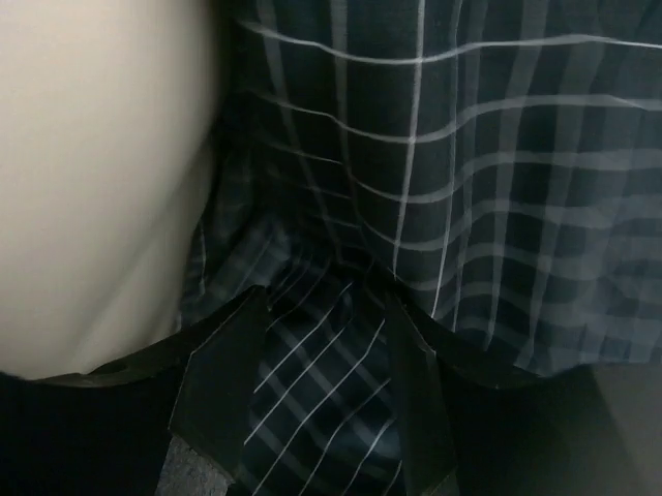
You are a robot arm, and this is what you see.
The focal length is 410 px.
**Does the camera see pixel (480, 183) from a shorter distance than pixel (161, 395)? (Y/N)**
N

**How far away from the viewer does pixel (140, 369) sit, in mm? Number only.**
76

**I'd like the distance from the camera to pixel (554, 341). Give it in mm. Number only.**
156

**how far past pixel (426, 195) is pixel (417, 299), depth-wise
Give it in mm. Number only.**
24

